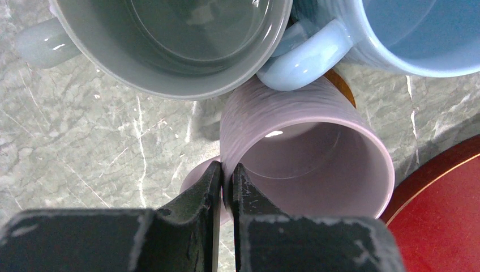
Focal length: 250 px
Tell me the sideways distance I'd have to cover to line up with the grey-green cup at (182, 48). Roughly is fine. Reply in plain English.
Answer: Estimate: 4 centimeters to the left.
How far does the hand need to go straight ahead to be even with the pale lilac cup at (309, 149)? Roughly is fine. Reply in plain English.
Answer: 4 centimeters or so.
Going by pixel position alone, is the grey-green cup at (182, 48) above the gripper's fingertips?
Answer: Yes.
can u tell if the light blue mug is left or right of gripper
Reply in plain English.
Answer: For the light blue mug, it's right.
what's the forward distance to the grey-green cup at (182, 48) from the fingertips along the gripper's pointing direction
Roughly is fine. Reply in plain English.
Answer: 8 centimeters more.
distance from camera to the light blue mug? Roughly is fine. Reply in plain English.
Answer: Depth: 16 centimeters.
